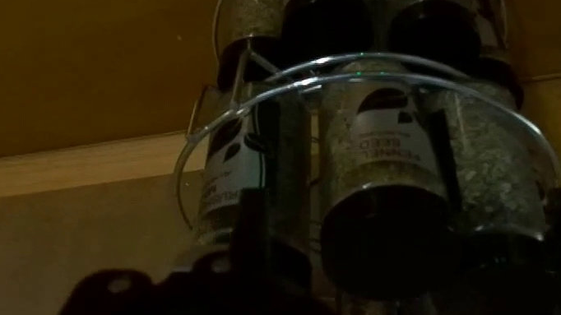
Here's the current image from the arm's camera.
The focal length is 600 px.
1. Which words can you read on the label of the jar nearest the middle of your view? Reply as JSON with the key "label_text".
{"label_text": "FENNEL SEED"}
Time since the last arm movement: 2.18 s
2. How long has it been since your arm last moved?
2.18 s
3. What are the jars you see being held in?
a metal wire rack
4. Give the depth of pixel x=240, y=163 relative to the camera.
That's 212 mm.
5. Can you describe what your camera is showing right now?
Spice jars with black lids sit in a shiny metal wire rack, seen upside down in dim light, with a dark shape along the bottom edge.
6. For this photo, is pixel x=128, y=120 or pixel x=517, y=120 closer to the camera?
Pixel x=517, y=120 is closest.
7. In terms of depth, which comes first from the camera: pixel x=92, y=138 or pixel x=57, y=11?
Going with pixel x=57, y=11.
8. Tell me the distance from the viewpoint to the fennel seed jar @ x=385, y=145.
It's roughly 192 mm from the lens.
